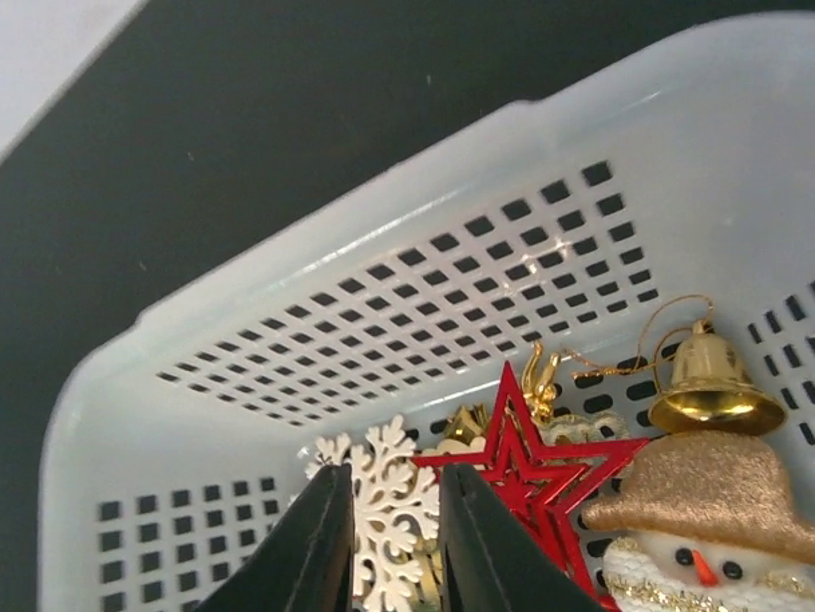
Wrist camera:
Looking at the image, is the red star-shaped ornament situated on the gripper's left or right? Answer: right
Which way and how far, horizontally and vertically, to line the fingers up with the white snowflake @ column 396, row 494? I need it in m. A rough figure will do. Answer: 0.00 right, then 0.09 down
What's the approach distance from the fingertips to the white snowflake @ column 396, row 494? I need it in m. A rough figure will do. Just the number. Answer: 0.09
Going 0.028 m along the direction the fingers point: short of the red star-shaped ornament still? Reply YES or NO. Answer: YES
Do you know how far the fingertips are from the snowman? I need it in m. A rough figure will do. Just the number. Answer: 0.12
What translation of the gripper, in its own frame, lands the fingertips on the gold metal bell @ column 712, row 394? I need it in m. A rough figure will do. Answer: 0.10 right, then 0.02 down, then 0.06 forward
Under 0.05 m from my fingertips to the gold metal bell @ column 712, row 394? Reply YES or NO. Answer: NO
